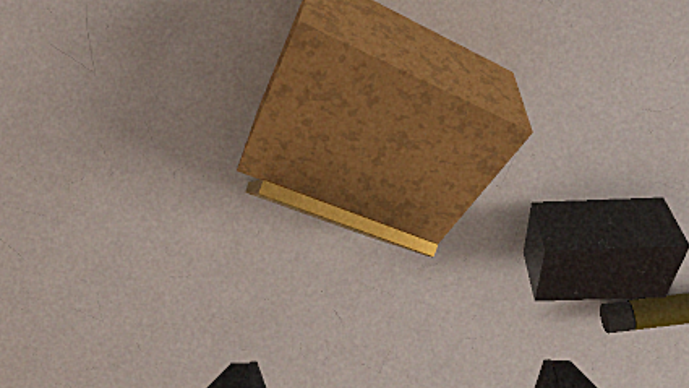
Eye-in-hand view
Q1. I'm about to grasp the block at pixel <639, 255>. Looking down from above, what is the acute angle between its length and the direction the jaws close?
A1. 2 deg.

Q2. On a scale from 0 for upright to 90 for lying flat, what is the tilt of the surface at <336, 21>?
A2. 0 deg.

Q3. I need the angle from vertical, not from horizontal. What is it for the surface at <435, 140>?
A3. 90 deg.

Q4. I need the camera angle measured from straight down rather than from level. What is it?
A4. 42 deg.

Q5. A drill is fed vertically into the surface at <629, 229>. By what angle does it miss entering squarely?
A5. 90 deg.

